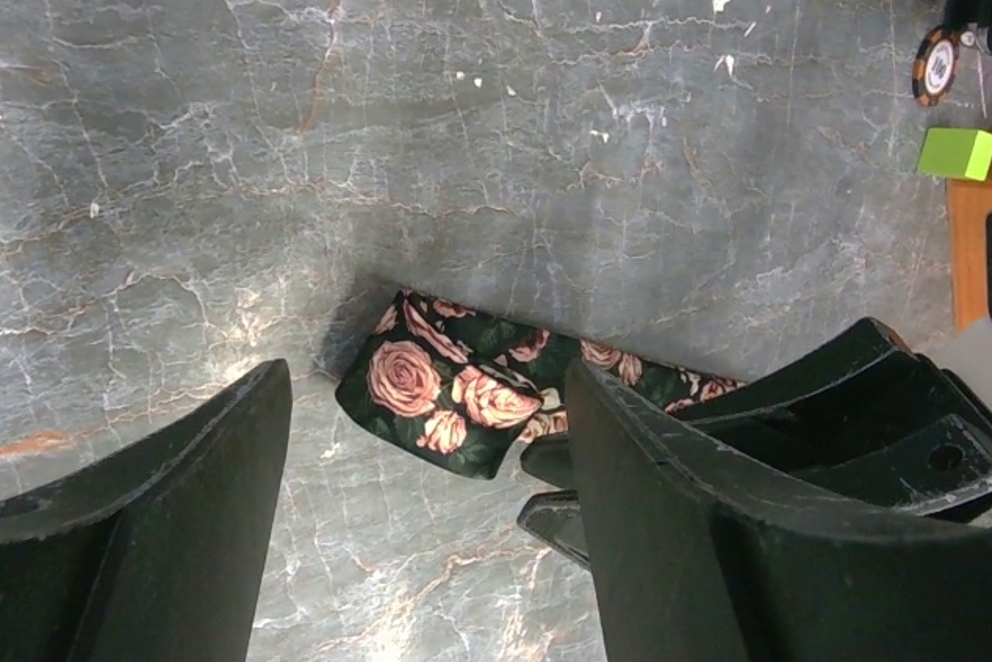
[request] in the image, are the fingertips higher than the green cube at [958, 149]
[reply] no
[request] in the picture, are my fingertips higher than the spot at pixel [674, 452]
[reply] yes
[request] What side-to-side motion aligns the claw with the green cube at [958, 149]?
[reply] right 28.4 centimetres
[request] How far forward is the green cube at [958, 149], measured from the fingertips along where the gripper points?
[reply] 20.6 centimetres
